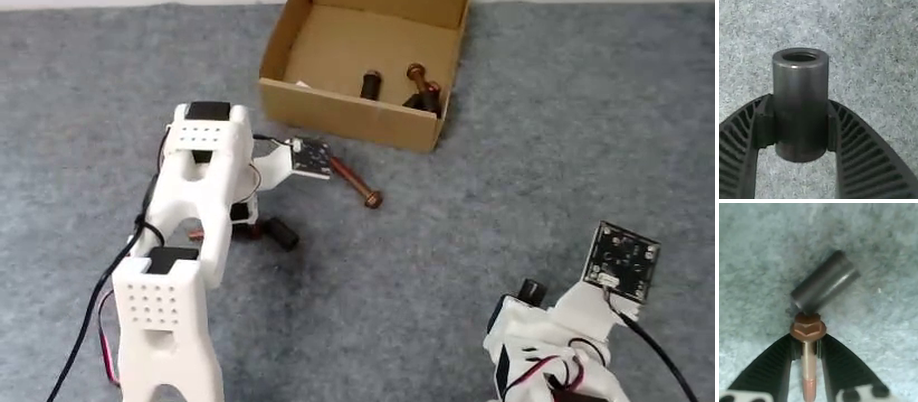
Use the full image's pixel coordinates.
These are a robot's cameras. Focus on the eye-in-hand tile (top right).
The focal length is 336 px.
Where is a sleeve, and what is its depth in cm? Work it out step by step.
Pixel: (799, 89)
Edges: (800, 48), (800, 161)
Apparent size = 161 - 48 = 113 px
Physical size ~ 4.2 cm
Distance from the camera = focal length * physical size / apparent size = 336 * 4.2 / 113 = 12.5 cm
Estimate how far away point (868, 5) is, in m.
0.228
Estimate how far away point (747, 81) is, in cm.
23.0
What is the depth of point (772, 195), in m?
0.212
